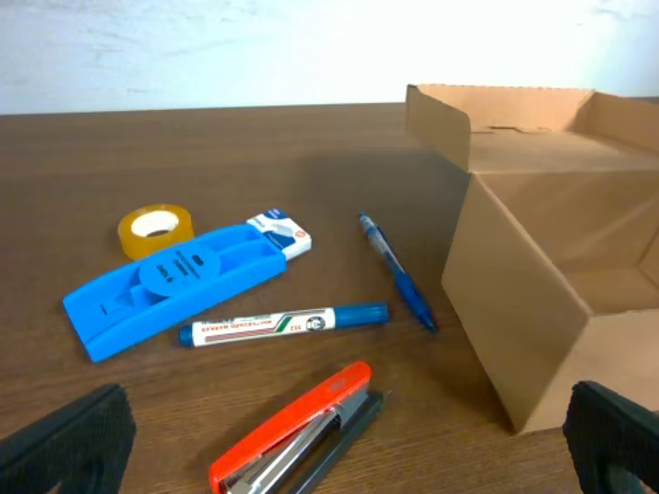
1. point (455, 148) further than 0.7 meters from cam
No
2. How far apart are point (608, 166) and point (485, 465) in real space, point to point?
Roughly 0.229 meters
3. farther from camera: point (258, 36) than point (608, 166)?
Yes
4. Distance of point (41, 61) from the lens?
Roughly 0.520 meters
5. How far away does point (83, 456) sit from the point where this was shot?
Roughly 0.081 meters
